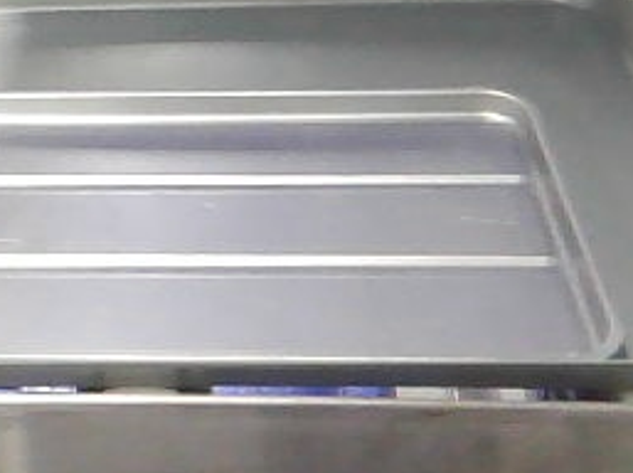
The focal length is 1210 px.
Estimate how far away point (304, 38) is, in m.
0.53
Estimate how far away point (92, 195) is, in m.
0.43
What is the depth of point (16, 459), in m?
0.33
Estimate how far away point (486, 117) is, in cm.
46.1
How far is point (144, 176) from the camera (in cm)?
43.7
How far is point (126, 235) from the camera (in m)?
0.41
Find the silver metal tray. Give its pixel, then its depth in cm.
(40, 176), 43.9 cm
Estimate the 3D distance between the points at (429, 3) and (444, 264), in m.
0.18
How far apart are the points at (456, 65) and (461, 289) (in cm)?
14.6
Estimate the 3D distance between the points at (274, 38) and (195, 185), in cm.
11.7
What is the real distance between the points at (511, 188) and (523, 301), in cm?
6.0
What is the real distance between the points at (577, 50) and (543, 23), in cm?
2.4
